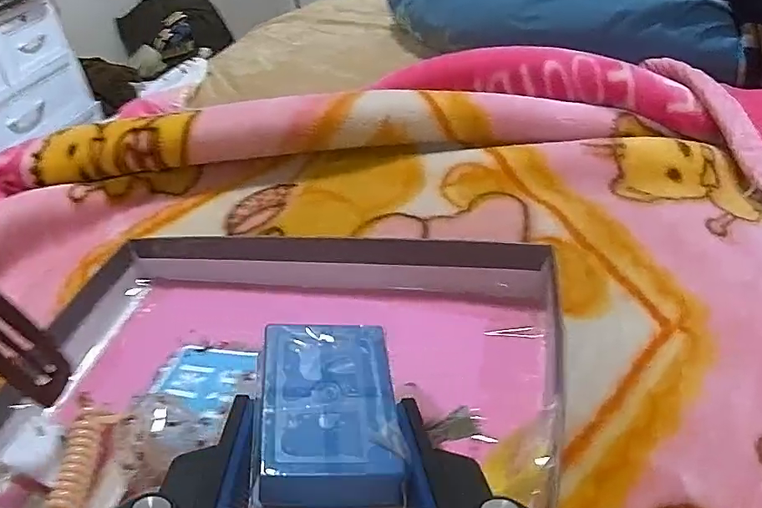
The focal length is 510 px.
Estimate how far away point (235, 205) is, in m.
0.45
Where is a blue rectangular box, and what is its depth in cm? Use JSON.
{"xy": [330, 436], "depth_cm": 10.0}
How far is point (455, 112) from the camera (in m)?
0.41
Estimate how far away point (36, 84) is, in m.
1.28
